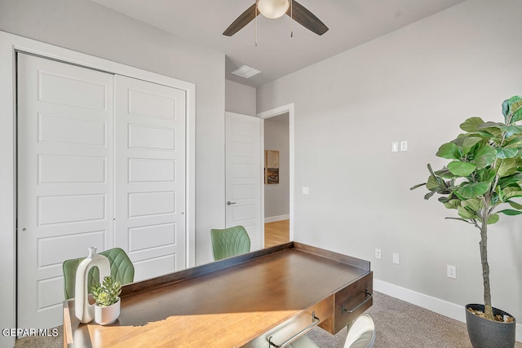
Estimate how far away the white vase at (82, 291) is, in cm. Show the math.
Edge pixels: (104, 255), (79, 321)
Physical size ≈ 27.2 cm
Size in pixels = √((104 − 79)² + (321 − 255)²) = 71 px
Focal length ≈ 240 px
Distance from the camera = focal length × physical size ÷ size in pixels = 240 × 27.2 ÷ 71 = 91.9 cm
